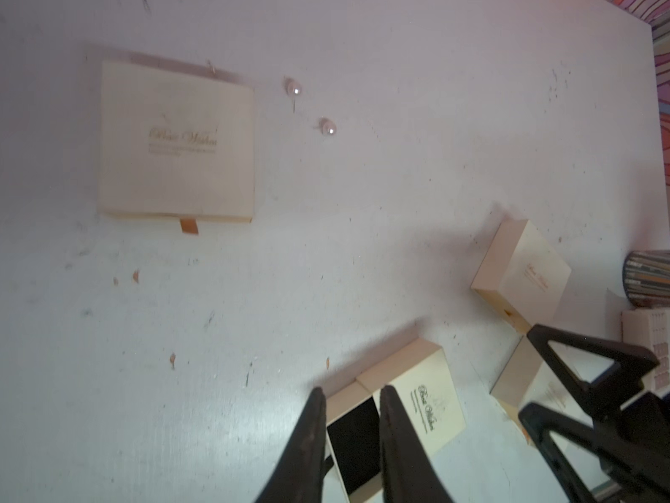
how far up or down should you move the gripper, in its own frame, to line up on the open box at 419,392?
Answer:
13.5cm down
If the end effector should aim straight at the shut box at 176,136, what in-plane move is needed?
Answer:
11.5cm left, 6.3cm up
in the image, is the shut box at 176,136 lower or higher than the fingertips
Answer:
higher
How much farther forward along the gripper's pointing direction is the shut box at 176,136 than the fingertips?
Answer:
13.8cm
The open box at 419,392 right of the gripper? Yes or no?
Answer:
yes
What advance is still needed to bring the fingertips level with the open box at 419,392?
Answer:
10.8cm
